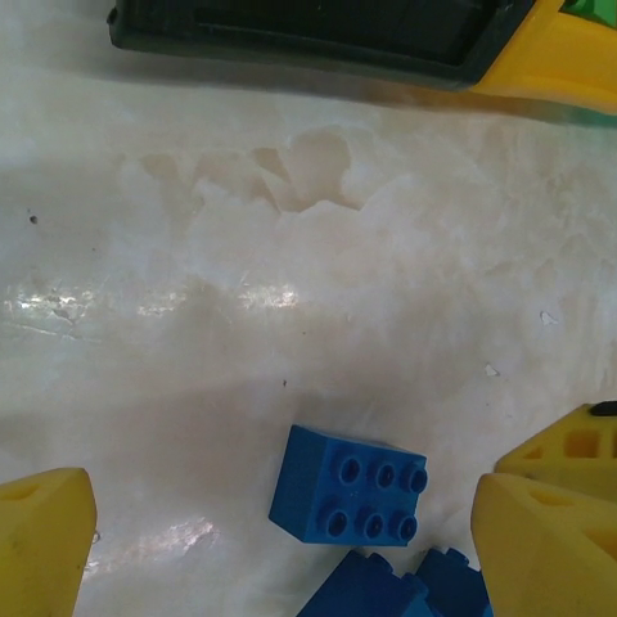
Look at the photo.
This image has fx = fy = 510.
In the left-right direction, the blue brick near (458, 590) is displaced from the claw by 2.6 inches right.
In the pointing direction, the distance still to close between the jaws and the blue brick near (458, 590) is 2.2 inches.
Measured along the approach axis, the fingertips are short of the blue lego near (346, 491) by 1.9 inches.
In the gripper's frame, the blue brick near (458, 590) sits relative to its pointing line, up or down, at 4.2 inches down.
With respect to the fingers, the blue lego near (346, 491) is located on the right.
